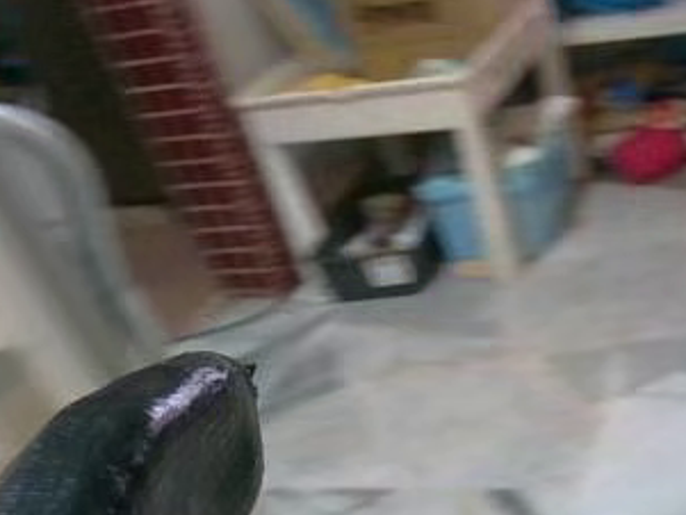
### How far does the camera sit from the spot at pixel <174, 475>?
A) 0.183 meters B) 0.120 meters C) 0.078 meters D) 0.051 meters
C)

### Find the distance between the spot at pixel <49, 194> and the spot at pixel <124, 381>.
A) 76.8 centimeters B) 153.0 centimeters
A)

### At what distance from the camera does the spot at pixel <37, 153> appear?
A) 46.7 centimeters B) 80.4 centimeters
B)

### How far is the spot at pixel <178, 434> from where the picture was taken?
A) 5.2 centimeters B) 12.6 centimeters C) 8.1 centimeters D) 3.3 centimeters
C)

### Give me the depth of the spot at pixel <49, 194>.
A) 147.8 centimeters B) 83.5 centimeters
B)

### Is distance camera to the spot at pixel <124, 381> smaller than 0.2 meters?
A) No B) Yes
B)

